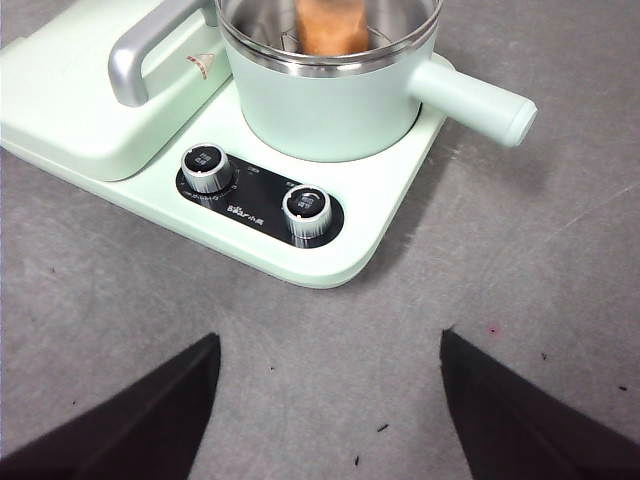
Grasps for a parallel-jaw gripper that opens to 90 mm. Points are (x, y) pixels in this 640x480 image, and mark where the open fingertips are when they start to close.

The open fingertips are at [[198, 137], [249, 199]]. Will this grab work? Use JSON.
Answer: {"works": true}

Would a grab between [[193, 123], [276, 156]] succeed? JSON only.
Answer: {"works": false, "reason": "misses"}

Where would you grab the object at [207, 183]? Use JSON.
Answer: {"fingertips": [[193, 140], [225, 211]]}

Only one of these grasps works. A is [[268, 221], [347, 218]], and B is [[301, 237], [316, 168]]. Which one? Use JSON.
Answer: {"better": "A", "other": "blocked"}

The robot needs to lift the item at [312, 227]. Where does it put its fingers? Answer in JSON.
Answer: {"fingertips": [[269, 218], [345, 212]]}

